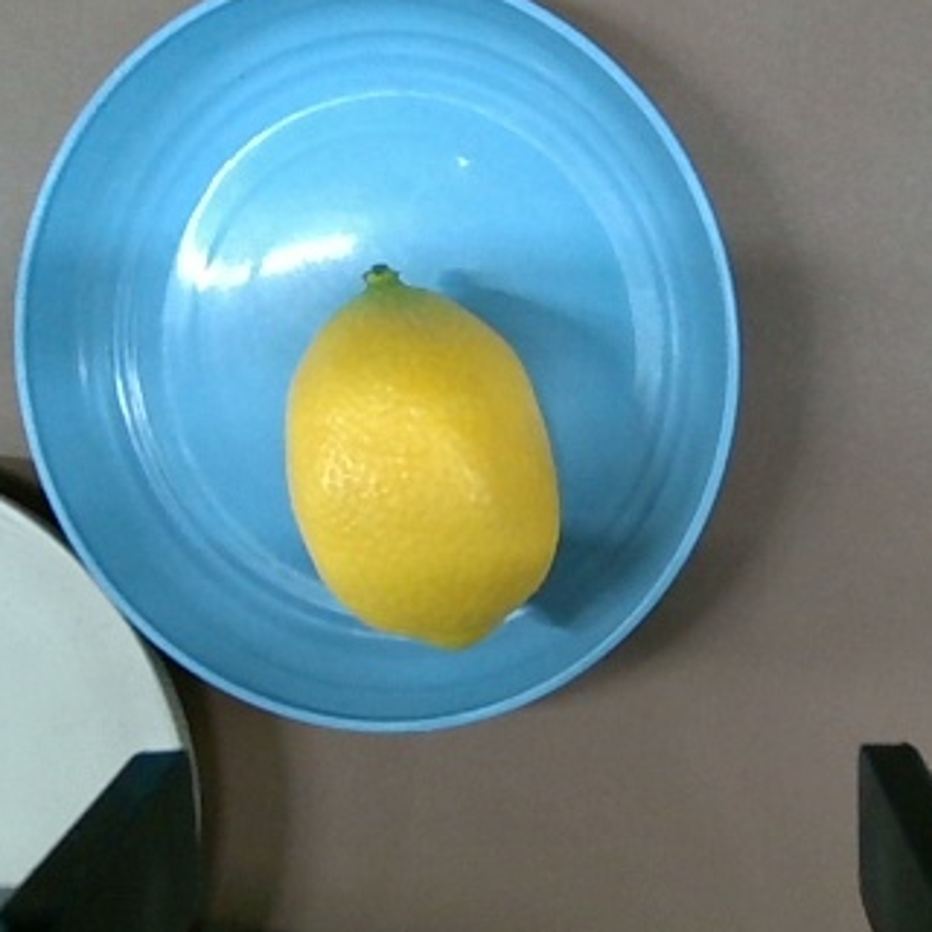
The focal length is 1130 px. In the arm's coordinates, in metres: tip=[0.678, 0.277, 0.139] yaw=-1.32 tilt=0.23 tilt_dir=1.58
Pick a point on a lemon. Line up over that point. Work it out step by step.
Lemon: pixel (417, 449)
Going straight down, the gripper lands at: (658, 568)
Offset right in the image ≈ -0.046 m
Offset up in the image ≈ 0.033 m
Image right, in the arm's axes = (cos(yaw), sin(yaw)) = (cos(-1.32), sin(-1.32)) = (0.248, -0.969)
Image up, in the arm's axes = (-sin(yaw), cos(yaw)) = (0.969, 0.248)
Move = offset right · image right + offset up · image up = -0.046 · (0.248, -0.969) + 0.033 · (0.969, 0.248) = (0.021, 0.053) m
New position = tip + move = (0.678, 0.277) + (0.021, 0.053) = (0.699, 0.330) m
Distance to move = √(0.021² + 0.053²) = 0.057 m
Lined up to begin with (within 0.02 m)? 0.057 ≥ 0.02, so no
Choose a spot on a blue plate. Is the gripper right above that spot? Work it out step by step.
Blue plate: pixel (327, 120)
Going straight down, the gripper lands at: (658, 568)
Offset right in the image ≈ -0.092 m
Offset up in the image ≈ 0.115 m
Image right, in the arm's axes = (cos(yaw), sin(yaw)) = (cos(-1.32), sin(-1.32)) = (0.248, -0.969)
Image up, in the arm's axes = (-sin(yaw), cos(yaw)) = (0.969, 0.248)
Move = offset right · image right + offset up · image up = -0.092 · (0.248, -0.969) + 0.115 · (0.969, 0.248) = (0.089, 0.118) m
New position = tip + move = (0.678, 0.277) + (0.089, 0.118) = (0.767, 0.395) m
Distance to move = √(0.089² + 0.118²) = 0.148 m
Lined up (within 0.02 m)? 0.148 ≥ 0.02, so no
